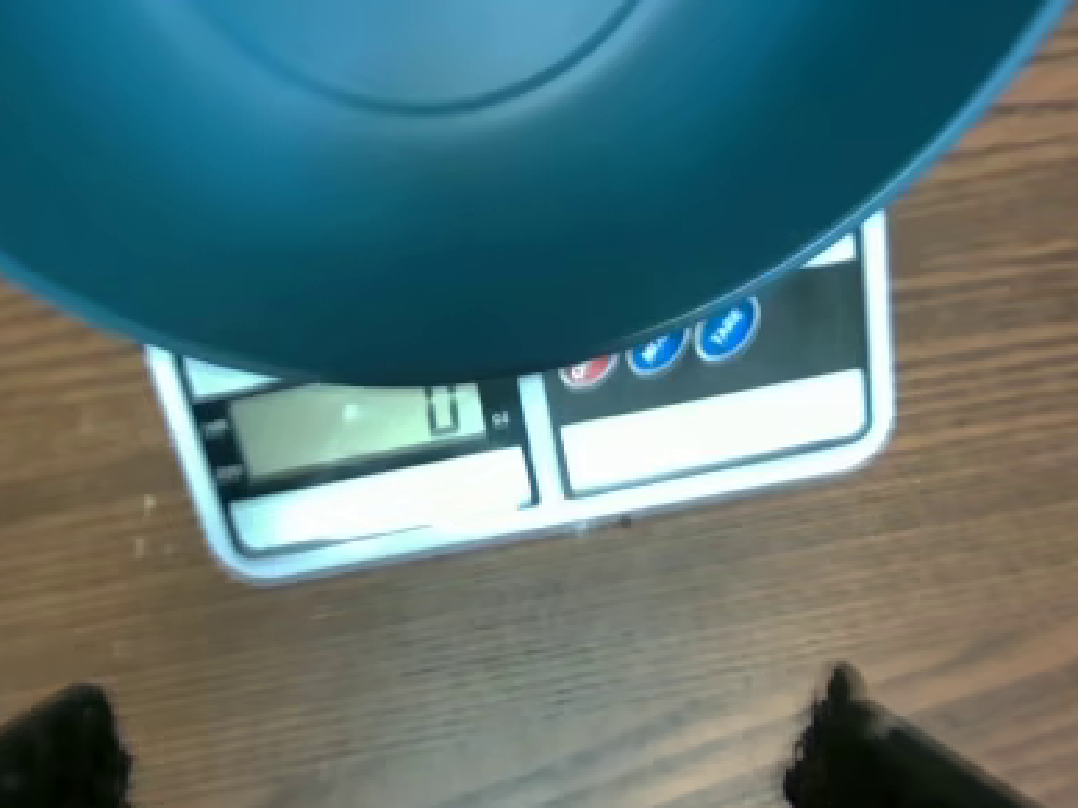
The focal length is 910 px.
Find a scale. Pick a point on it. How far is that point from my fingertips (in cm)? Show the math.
Where the fingertips would meet: pixel (469, 738), depth ≈ 9.5 cm
Scale: pixel (348, 476), depth ≈ 19.6 cm
Forward = object depth − fingertip depth = 19.6 − 9.5 = 10.1 cm
Right of the fingertips ≈ -2.7 cm
Down from the fingertips ≈ -2.1 cm
Distance = √(forward² + right² + down²) = √(10.1² + (-2.7)² + (-2.1)²) = 10.7 cm
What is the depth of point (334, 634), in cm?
22.1
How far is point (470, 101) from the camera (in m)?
0.16
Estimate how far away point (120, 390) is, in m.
0.21
